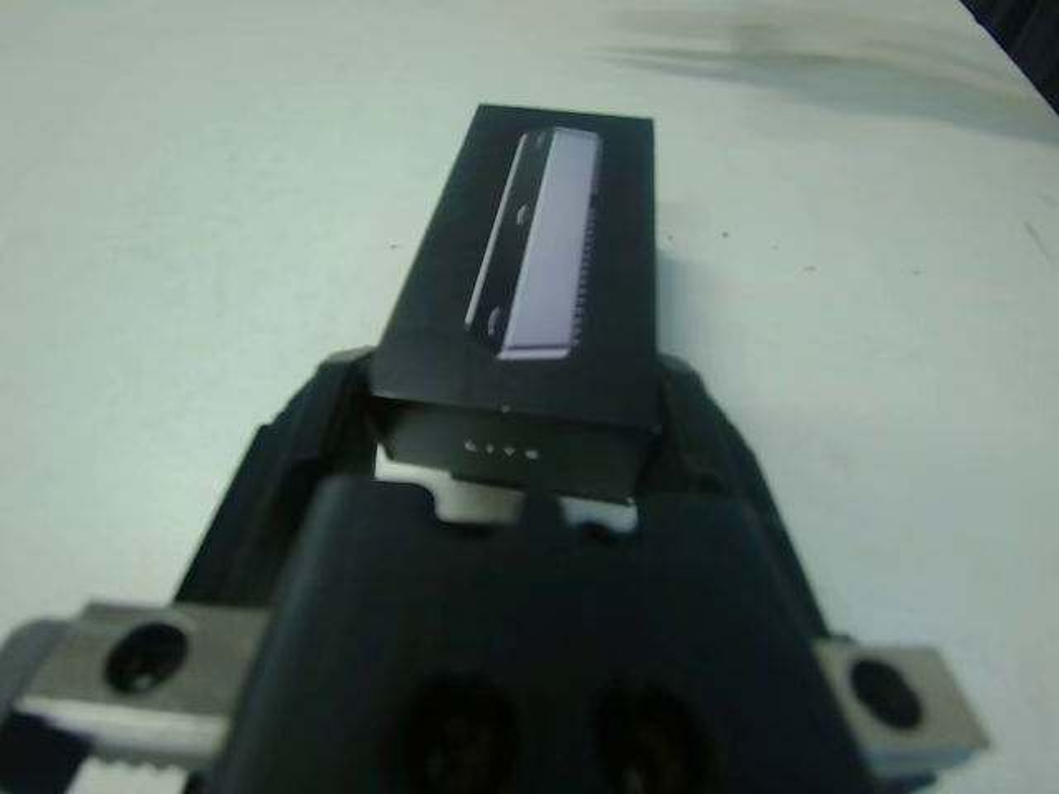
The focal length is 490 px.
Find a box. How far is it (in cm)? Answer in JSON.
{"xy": [517, 356], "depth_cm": 9.4}
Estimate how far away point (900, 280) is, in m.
0.17
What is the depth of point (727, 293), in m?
0.17
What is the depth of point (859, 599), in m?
0.11
